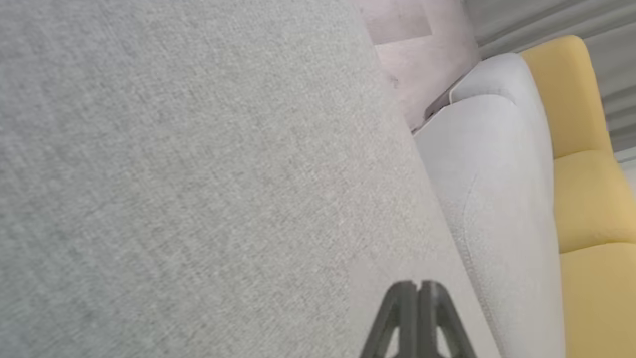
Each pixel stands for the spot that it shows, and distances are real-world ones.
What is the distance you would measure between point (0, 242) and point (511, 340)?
640mm

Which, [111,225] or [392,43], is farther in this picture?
[392,43]

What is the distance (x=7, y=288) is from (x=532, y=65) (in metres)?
2.779

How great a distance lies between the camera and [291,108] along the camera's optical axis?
247 millimetres

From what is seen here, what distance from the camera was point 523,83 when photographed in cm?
197.7

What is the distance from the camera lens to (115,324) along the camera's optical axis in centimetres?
13.9

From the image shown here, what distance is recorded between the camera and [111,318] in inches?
5.47

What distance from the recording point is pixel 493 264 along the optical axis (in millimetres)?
637

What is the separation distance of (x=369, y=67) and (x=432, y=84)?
68.43 inches

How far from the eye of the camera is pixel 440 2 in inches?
103.85

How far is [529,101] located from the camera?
189.4cm

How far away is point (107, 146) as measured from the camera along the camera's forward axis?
0.518 ft

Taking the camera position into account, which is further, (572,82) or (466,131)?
(572,82)

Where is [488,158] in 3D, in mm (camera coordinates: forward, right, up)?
(882, 313, 40)

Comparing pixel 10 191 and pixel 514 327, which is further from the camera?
pixel 514 327

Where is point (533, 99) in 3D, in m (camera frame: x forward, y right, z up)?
(2.044, 0.920, 0.350)

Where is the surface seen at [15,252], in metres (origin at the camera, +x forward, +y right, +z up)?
(0.128, -0.071, -0.018)

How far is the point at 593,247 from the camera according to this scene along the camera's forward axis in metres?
1.510

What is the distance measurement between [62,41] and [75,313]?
0.078 m

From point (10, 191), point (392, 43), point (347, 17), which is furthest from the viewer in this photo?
point (392, 43)

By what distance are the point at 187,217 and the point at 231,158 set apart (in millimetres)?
35

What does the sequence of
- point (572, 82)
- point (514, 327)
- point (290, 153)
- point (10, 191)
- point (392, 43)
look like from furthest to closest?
point (572, 82)
point (392, 43)
point (514, 327)
point (290, 153)
point (10, 191)
